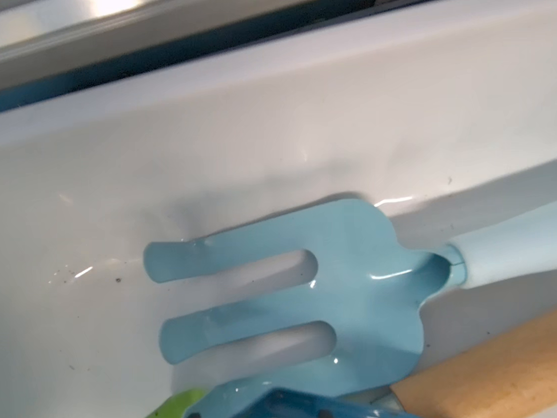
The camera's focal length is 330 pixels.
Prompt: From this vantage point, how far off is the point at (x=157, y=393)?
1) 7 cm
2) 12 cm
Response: 2) 12 cm

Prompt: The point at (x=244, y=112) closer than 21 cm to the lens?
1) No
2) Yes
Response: 2) Yes

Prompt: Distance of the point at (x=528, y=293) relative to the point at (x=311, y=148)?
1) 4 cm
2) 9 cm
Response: 2) 9 cm

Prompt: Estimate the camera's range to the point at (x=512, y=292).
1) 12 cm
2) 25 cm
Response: 1) 12 cm

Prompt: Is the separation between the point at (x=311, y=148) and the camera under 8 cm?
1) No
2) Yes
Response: 1) No

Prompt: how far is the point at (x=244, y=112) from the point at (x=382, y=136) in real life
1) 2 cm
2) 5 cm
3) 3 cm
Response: 2) 5 cm

